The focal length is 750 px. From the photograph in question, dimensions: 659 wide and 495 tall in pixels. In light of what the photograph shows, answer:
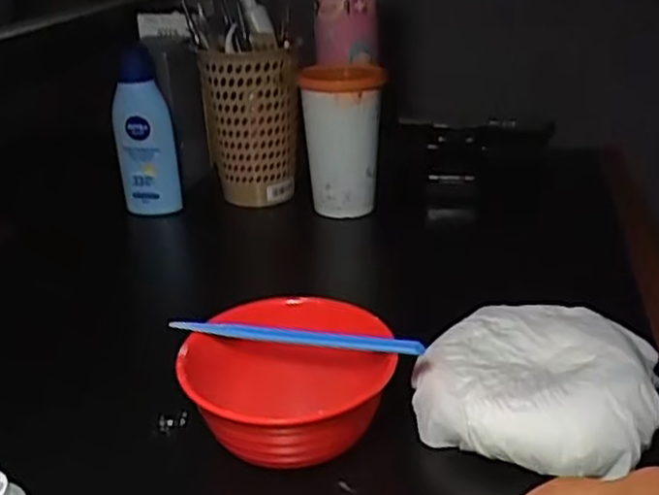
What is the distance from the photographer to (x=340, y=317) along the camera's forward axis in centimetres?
42.9

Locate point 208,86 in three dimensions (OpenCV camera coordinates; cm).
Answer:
(-10.6, -14.1, 65.9)

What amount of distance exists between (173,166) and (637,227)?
2.095 ft

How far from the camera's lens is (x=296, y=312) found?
43.5 cm

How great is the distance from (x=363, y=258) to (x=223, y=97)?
0.199m

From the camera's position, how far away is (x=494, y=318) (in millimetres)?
430

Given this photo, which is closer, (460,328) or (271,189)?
(460,328)

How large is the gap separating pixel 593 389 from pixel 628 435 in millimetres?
26

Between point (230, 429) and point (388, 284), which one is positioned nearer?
point (230, 429)

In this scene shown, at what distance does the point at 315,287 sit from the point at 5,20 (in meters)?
0.354

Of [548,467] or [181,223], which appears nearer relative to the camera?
[548,467]

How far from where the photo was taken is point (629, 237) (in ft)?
3.273

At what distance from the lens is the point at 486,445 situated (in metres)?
0.366

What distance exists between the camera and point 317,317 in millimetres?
434

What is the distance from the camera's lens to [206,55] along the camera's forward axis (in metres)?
0.632

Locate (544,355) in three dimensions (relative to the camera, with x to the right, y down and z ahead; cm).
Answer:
(11.7, 5.9, 40.4)

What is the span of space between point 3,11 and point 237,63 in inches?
7.11

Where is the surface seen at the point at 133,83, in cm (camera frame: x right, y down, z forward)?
(-16.7, -13.9, 63.8)

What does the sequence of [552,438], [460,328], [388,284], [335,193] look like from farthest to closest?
1. [388,284]
2. [335,193]
3. [460,328]
4. [552,438]

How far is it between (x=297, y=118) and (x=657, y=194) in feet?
1.744

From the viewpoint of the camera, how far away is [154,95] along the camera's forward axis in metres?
0.649

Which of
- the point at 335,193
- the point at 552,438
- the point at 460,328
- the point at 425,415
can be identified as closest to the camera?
the point at 552,438

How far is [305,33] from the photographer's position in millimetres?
705
